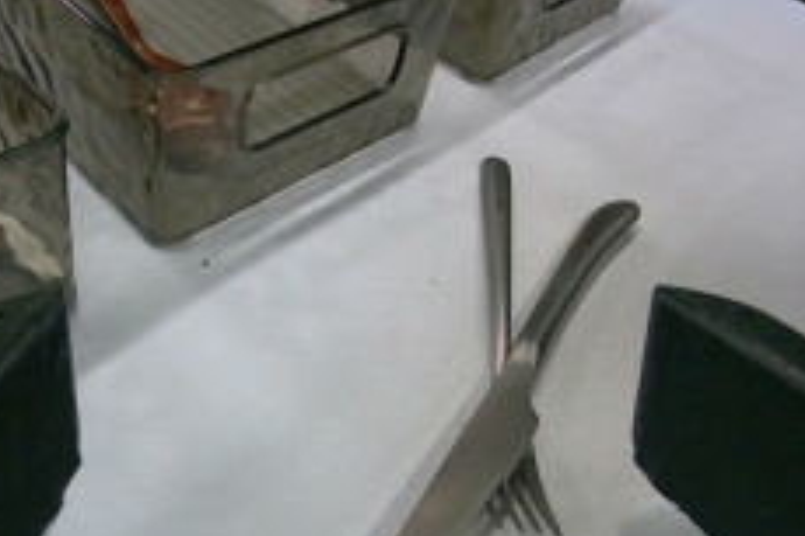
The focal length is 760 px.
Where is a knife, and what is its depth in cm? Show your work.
Location: (495, 443)
Endpoints: (468, 422), (522, 454)
Apparent span = √((522 − 468)² + (454 − 422)²) = 63 px
True span ≈ 2.0 cm
Distance = focal length × true span / apparent span = 760 × 2.0 / 63 = 24.1 cm
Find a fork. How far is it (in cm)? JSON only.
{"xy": [516, 499], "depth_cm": 23.0}
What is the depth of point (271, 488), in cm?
22.5
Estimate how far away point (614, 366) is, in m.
0.273
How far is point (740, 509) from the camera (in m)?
0.077
